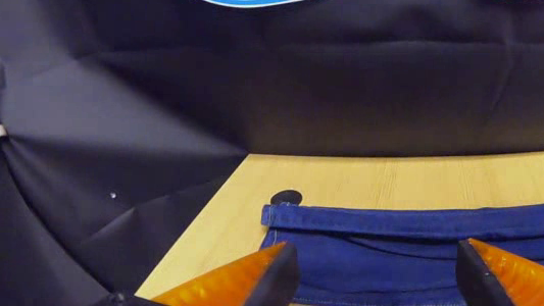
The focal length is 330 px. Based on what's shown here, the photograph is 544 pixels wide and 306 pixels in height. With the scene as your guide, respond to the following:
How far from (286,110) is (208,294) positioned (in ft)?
1.38

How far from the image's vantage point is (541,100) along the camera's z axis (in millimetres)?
347

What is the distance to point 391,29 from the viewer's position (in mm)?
340

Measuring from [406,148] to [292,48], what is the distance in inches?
10.54

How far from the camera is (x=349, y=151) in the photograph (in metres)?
0.56

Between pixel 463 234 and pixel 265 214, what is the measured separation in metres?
0.28

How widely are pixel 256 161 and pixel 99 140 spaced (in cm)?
32.9

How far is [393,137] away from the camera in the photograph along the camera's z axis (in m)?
0.49

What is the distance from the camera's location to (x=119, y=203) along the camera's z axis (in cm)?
67.0

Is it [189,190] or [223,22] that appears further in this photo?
[189,190]

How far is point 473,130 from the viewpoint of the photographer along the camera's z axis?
1.422ft

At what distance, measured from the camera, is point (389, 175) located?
52.2 cm

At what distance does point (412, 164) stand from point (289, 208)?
9.46 inches

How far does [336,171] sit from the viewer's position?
0.57 metres

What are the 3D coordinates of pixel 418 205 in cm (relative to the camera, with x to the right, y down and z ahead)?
(21.3, 9.6, 44.9)

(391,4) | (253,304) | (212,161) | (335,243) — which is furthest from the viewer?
(212,161)

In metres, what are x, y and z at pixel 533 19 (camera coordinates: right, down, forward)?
(0.302, -0.175, 0.262)

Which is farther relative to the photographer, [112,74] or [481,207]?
[112,74]

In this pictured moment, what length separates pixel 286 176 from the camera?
1.955ft

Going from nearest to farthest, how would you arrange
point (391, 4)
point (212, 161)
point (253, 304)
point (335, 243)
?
1. point (253, 304)
2. point (391, 4)
3. point (335, 243)
4. point (212, 161)

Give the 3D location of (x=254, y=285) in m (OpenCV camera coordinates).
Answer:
(-0.011, 0.063, 0.129)

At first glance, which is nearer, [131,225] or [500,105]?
[500,105]

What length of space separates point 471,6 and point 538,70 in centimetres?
15.1
